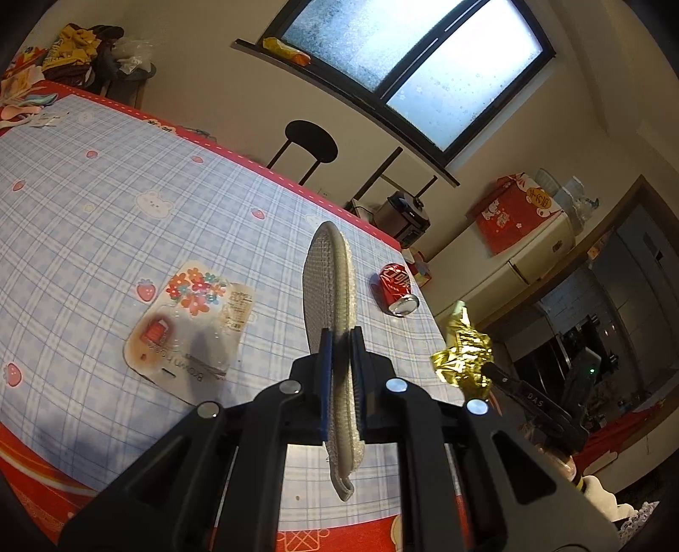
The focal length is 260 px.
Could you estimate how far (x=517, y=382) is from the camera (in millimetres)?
233

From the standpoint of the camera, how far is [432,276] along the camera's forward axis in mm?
1912

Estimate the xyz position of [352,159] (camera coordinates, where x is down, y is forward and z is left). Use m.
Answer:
(-0.642, 1.396, -0.067)

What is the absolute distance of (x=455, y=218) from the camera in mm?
1864

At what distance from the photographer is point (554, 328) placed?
7.764 feet

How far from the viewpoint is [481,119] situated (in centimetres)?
137.8

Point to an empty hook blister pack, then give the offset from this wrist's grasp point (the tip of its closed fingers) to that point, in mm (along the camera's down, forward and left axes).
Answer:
(191, 323), offset (22, 122, 164)

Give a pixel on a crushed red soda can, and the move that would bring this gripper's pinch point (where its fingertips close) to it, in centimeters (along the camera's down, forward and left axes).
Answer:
(395,287), offset (-0.5, 39.4, -11.2)

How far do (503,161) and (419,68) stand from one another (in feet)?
2.927

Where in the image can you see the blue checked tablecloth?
[85,221]

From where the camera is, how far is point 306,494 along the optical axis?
204mm

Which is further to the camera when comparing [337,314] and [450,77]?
[450,77]

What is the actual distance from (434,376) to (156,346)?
17.44 inches

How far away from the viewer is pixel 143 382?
184 millimetres

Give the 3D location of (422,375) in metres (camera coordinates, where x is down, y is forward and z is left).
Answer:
(0.187, 0.433, -0.149)

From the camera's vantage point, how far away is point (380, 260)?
2.010ft

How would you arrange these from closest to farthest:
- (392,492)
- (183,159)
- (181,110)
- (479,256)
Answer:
(392,492)
(183,159)
(181,110)
(479,256)

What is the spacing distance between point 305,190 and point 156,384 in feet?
1.725

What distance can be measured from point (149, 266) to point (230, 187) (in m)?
0.242

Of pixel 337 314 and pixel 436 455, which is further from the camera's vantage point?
pixel 337 314
